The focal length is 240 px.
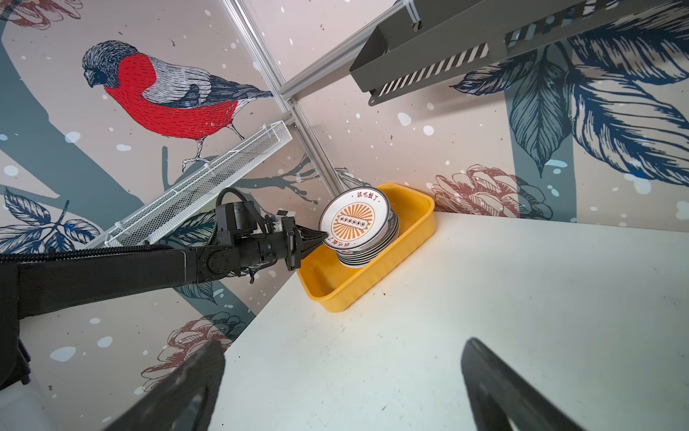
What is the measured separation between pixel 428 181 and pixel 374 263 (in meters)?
0.259

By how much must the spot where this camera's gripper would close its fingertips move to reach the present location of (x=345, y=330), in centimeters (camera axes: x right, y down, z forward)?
(0.6, 17.6, 39.9)

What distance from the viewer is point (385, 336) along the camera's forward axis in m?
0.443

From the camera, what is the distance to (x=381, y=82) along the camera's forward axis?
13.70 inches

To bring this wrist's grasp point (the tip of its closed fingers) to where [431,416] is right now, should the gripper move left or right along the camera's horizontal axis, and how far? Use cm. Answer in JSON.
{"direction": "right", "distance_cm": 12.0}

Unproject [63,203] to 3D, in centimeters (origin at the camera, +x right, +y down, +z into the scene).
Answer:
(-55.7, -1.6, 47.9)

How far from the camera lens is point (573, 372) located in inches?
11.55

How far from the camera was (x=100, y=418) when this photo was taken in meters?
0.532

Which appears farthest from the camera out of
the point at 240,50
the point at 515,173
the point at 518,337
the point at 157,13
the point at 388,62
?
the point at 240,50

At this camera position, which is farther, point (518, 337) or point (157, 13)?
point (157, 13)

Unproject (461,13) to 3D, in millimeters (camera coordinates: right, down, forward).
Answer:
(115, -181, 234)

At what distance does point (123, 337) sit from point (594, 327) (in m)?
0.867

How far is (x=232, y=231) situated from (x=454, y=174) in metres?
0.491

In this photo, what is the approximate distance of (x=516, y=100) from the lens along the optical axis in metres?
0.402

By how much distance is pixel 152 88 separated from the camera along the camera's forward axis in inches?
21.76

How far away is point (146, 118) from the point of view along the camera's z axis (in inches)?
21.70

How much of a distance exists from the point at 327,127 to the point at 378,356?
1.920ft

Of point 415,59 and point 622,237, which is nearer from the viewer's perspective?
point 415,59

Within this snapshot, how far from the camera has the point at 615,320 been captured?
0.310 metres

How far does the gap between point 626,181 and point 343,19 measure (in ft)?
1.833

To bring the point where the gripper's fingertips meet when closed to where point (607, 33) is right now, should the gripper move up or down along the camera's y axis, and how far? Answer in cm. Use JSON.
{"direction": "up", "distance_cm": 25.9}

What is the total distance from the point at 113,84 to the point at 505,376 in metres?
0.754

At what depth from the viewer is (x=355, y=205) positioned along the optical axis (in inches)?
25.35

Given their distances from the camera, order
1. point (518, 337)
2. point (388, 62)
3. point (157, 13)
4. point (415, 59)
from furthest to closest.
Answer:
1. point (157, 13)
2. point (518, 337)
3. point (388, 62)
4. point (415, 59)

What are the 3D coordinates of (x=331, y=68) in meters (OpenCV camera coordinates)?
(-0.027, -0.297, 0.534)

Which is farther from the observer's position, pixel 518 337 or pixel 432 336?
pixel 432 336

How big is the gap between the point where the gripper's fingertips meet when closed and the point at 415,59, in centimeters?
31.4
